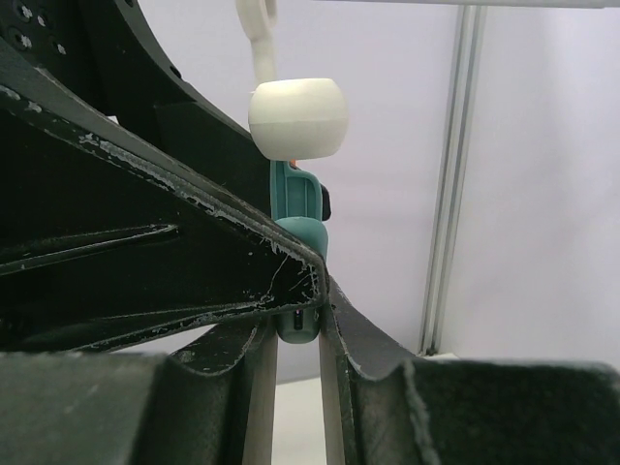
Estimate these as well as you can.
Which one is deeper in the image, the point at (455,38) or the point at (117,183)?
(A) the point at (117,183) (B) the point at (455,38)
(B) the point at (455,38)
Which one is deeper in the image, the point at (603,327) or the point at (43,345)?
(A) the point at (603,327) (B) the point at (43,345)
(A) the point at (603,327)
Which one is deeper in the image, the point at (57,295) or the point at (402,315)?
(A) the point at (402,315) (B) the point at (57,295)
(A) the point at (402,315)
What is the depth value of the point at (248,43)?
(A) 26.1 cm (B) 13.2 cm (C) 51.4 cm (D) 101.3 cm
(C) 51.4 cm
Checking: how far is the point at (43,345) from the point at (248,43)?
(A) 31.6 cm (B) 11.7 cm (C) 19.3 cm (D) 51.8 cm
(D) 51.8 cm
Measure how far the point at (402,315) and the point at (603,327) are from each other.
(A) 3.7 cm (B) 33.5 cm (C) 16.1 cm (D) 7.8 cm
(B) 33.5 cm
